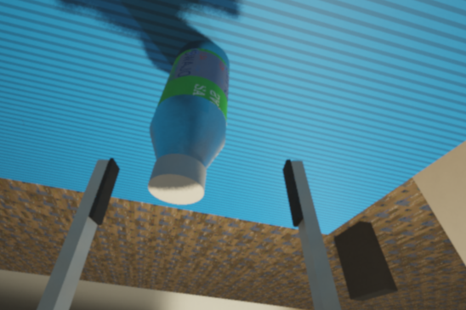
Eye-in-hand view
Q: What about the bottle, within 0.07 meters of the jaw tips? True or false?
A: true
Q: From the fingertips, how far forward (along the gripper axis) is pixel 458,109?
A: 0.109 meters
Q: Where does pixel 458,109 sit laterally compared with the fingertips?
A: right: 0.242 meters
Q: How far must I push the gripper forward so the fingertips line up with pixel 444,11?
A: 0.120 meters
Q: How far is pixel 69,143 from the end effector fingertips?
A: 0.271 meters
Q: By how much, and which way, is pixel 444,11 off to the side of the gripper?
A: right: 0.172 meters
